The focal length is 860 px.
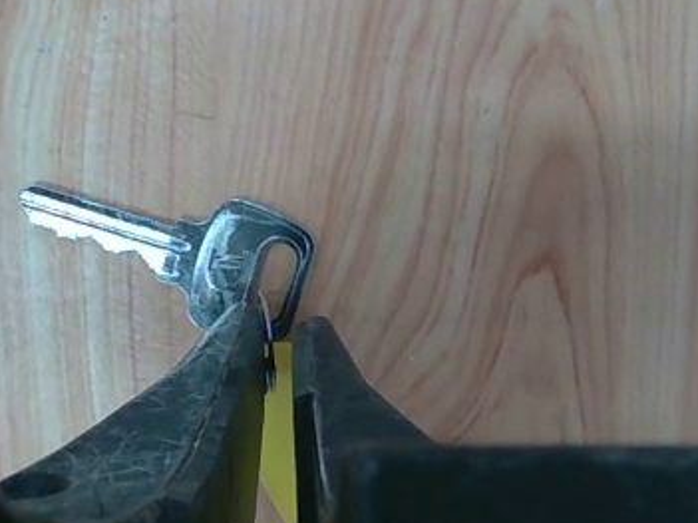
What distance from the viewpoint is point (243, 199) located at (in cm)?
15.1

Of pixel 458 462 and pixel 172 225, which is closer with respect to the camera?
pixel 458 462

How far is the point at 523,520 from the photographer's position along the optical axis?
0.111 ft

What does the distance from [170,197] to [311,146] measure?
1.06 inches

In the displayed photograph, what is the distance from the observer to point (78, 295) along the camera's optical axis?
0.155 metres

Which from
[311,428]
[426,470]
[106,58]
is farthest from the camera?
[106,58]

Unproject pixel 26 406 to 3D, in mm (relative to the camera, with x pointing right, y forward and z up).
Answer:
(-61, 160, -27)

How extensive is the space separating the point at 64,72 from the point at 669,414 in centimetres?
12.6

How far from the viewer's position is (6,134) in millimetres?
148

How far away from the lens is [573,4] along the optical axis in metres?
0.145

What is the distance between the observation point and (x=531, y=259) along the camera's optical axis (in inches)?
6.10

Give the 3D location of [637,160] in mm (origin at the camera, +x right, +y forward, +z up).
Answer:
(50, 151, 18)

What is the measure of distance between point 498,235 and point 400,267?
0.018 metres

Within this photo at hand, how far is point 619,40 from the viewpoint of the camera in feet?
0.480

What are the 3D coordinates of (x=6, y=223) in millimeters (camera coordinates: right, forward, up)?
(-62, 152, 7)

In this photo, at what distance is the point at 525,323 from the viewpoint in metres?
0.158

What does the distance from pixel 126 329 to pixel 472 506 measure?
0.430 ft

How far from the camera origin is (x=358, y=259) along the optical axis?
0.507 ft

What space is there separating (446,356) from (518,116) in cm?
4.5

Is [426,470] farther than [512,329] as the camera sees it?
No

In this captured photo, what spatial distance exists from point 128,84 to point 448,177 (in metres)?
0.058

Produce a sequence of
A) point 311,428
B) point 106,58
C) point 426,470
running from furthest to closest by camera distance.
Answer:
1. point 106,58
2. point 311,428
3. point 426,470
